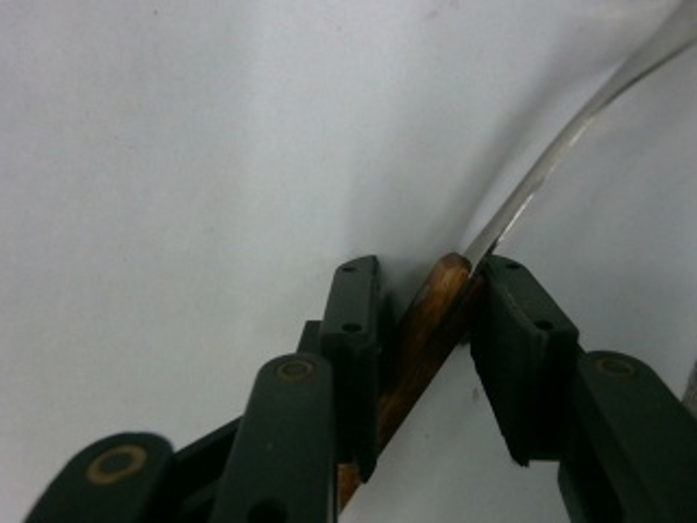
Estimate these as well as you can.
sensor-to-wooden handle located at 419,332 distance - 0.090 meters
distance from pixel 423,247 to the wooden handle located at 419,332 - 0.022 meters
sensor-to-pixel 323,22 distance - 0.092 meters
